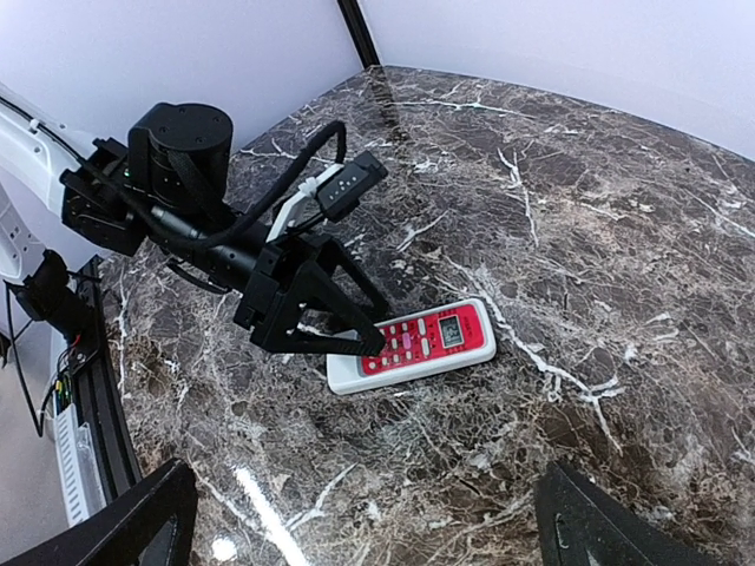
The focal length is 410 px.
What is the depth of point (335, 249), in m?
0.339
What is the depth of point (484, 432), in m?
0.260
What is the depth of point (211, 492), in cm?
29.3
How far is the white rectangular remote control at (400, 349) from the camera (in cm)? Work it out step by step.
Physical size ≈ 13.2 cm
Edge pixels: (327, 369), (490, 326)
Apparent size = √((490 − 327)² + (369 − 326)²) = 169 px
Distance from the camera = focal length × physical size / apparent size = 410 × 13.2 / 169 = 32.0 cm
